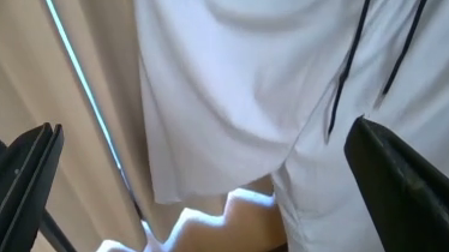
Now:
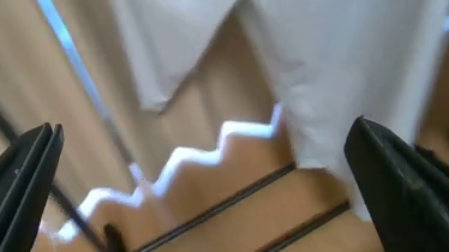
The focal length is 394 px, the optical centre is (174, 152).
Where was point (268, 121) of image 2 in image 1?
[270, 194]
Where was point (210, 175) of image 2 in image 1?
[214, 238]
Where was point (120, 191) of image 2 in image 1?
[132, 246]
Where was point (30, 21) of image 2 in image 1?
[86, 140]
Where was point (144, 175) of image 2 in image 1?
[154, 234]
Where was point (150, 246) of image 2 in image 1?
out of view
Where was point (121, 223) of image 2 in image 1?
out of view
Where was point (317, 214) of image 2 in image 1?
out of view
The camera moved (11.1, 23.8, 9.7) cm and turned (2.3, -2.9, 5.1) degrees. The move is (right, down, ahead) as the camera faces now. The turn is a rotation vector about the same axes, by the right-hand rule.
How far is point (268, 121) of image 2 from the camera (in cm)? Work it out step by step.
Same point in image 1: (270, 194)
Lens distortion: small
Without the rotation = (270, 194) rotated by (-2.3, 2.9, -5.1) degrees = (296, 201)
Shift in y = 201 - 121 = 80 px
Pixels from centre = 201 - 152 = 49 px
Depth = (focal length × move down - pixels from centre × move ahead) / shift = (394 × 23.8 - 49 × 9.7) / 80 = (9377.2 - 475.3) / 80 = 8901.9 / 80 = 111.3 cm
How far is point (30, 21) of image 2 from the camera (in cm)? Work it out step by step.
Same point in image 1: (86, 140)
Lens distortion: small
Without the rotation = (86, 140) rotated by (-2.3, 2.9, -5.1) degrees = (107, 163)
Shift in y = 163 - 21 = 142 px
Pixels from centre = 163 - 152 = 11 px
Depth = (focal length × move down - pixels from centre × move ahead) / shift = (394 × 23.8 - 11 × 9.7) / 142 = (9377.2 - 106.7) / 142 = 9270.5 / 142 = 65.3 cm
